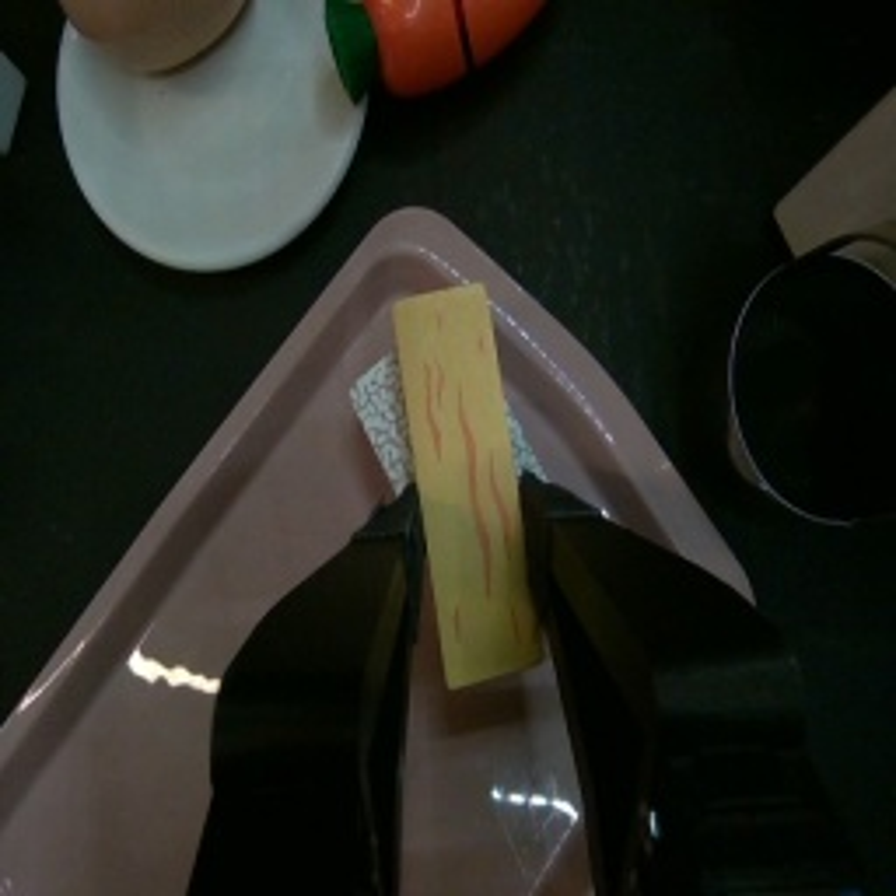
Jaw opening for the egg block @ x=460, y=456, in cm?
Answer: 2.4cm
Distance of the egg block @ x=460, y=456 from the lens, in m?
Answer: 0.138m
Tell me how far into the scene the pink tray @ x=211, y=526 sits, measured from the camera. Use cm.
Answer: 16.9cm
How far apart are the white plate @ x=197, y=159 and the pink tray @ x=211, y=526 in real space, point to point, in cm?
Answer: 9.1cm
